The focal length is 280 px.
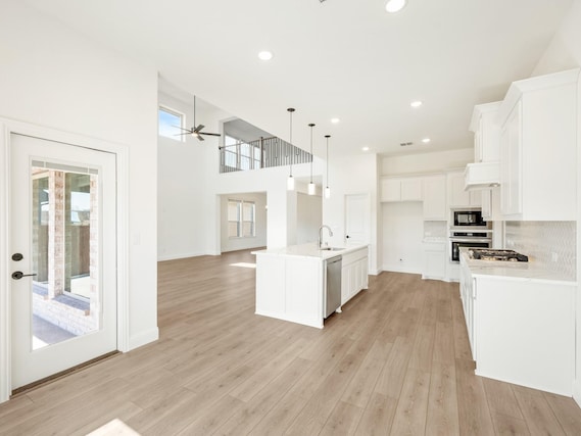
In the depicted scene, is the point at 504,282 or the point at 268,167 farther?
the point at 268,167

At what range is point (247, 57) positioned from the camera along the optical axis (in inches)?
114

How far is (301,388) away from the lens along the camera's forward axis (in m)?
2.31

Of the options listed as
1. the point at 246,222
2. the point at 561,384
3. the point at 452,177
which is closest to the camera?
the point at 561,384

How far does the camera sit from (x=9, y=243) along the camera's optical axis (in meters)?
2.11

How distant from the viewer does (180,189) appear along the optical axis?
31.6 ft

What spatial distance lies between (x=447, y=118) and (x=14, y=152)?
550 cm

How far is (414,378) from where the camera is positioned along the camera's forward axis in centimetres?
250

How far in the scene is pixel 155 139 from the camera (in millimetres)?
3147

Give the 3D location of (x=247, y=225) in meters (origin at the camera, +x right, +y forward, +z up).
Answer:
(-2.00, 12.88, -0.34)

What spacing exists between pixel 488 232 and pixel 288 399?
544 centimetres

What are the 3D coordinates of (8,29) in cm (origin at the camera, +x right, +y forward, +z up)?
(-217, 210, 146)

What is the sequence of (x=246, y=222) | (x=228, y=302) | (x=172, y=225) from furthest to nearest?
1. (x=246, y=222)
2. (x=172, y=225)
3. (x=228, y=302)

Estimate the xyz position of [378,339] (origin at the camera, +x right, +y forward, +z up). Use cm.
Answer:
(103, 329, -143)

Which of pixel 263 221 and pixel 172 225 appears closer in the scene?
pixel 172 225

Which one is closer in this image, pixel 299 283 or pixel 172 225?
pixel 299 283

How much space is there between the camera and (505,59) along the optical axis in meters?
2.97

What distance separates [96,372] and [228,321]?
5.21ft

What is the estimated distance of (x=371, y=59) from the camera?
2961mm

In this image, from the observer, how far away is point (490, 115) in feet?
11.2

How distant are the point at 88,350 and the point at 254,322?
6.06ft

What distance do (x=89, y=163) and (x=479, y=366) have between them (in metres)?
4.09

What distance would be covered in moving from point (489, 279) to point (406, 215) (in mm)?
4975
